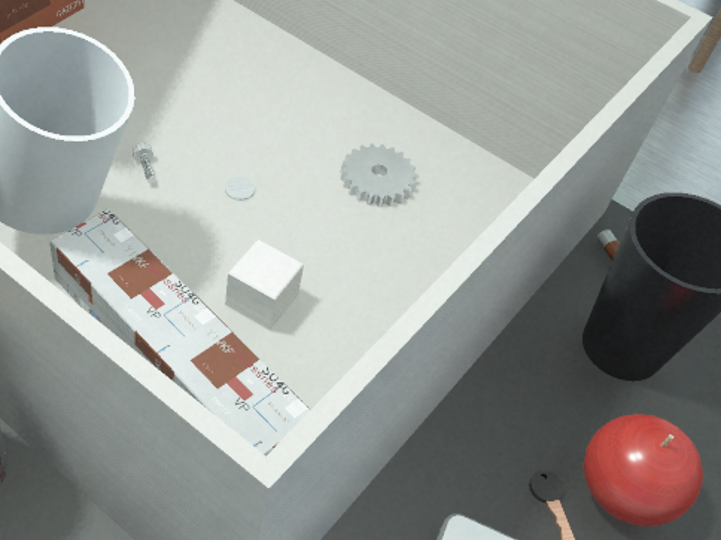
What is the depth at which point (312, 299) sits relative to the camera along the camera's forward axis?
2.011ft

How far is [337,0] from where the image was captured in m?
0.73

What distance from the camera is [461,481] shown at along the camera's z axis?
1.817 feet

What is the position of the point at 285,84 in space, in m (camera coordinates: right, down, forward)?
(-0.059, -0.145, 0.739)

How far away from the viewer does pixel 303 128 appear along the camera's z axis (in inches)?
27.98

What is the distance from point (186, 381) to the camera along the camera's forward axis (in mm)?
514

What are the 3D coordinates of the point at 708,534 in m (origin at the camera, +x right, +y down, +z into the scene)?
(0.194, 0.149, 0.561)

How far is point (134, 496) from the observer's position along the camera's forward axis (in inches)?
17.80

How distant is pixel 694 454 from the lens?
20.93 inches

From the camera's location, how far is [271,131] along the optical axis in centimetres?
70.4

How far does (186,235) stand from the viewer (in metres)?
0.63

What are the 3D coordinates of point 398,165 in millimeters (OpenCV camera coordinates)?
(26, -75, 689)
